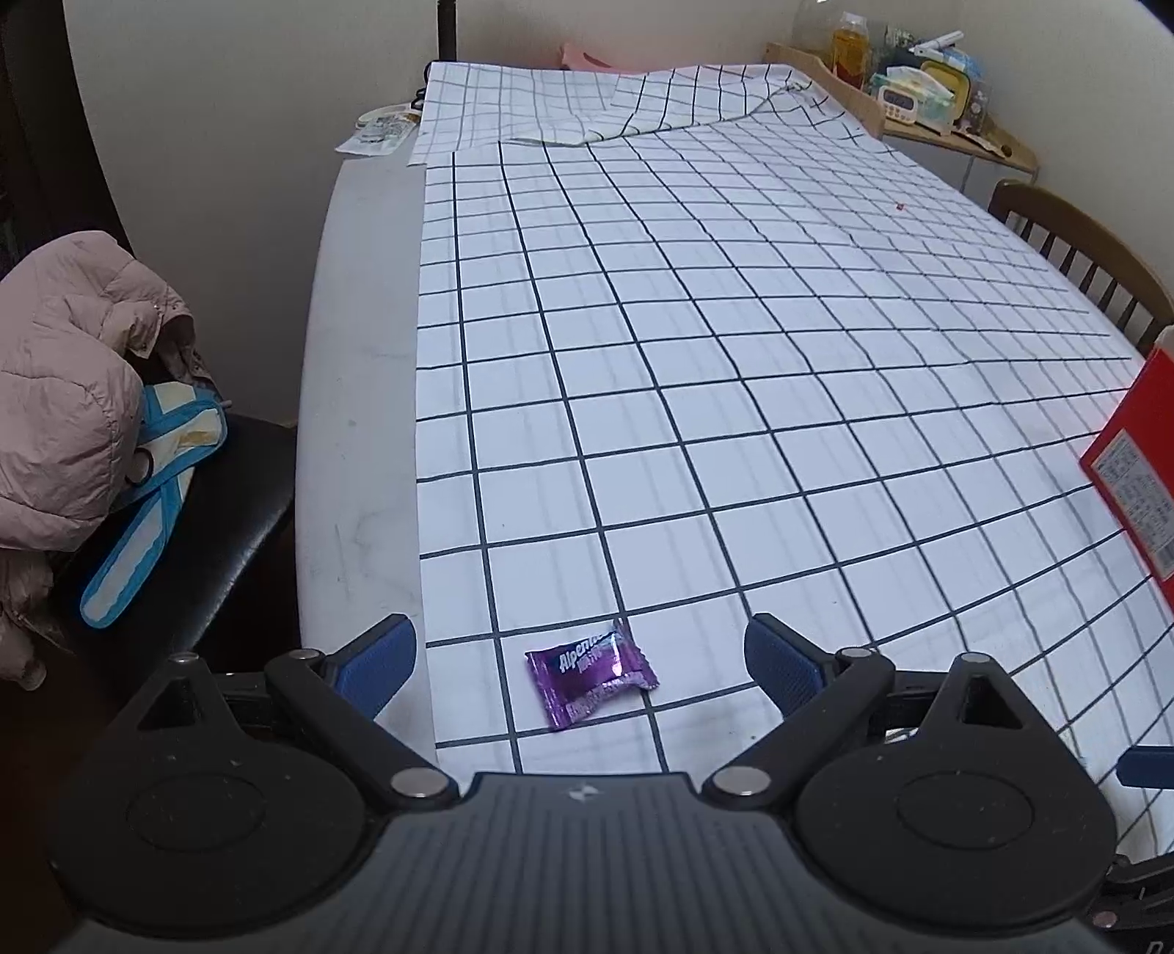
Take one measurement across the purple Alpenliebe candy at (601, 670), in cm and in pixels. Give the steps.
Real size ≈ 3.9 cm
Endpoints: (538, 694), (642, 655)
Apparent size = sqrt((642 - 538)^2 + (694 - 655)^2) = 111 px
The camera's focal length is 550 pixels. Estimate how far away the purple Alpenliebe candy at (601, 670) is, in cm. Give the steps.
Distance = focal length * real size / apparent size = 550 * 3.9 / 111 = 19.3 cm
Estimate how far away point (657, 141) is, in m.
0.529
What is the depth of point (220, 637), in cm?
51.8
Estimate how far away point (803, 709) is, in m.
0.075
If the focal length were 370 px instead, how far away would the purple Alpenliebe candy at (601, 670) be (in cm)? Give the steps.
Distance = focal length * real size / apparent size = 370 * 3.9 / 111 = 13.0 cm
